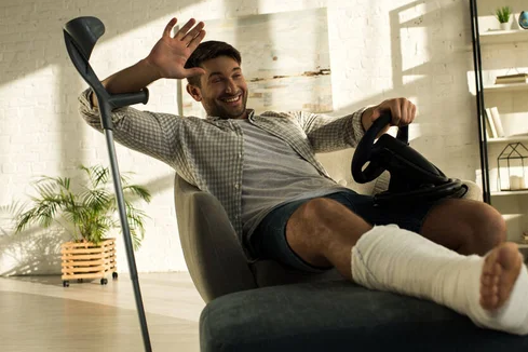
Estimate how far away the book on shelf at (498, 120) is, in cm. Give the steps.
Edge pixels: (493, 107), (501, 137)
True size ≈ 22.1 cm
Size in pixels = √((501 - 493)² + (137 - 107)²) = 31 px
Focal length ≈ 660 px
Distance from the camera = focal length · true size / size in pixels = 660 · 22.1 / 31 = 470.5 cm
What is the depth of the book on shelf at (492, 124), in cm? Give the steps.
Edge pixels: (487, 108), (494, 138)
True size ≈ 21.5 cm
Size in pixels = √((494 - 487)² + (138 - 108)²) = 31 px
Distance from the camera = focal length · true size / size in pixels = 660 · 21.5 / 31 = 457.7 cm
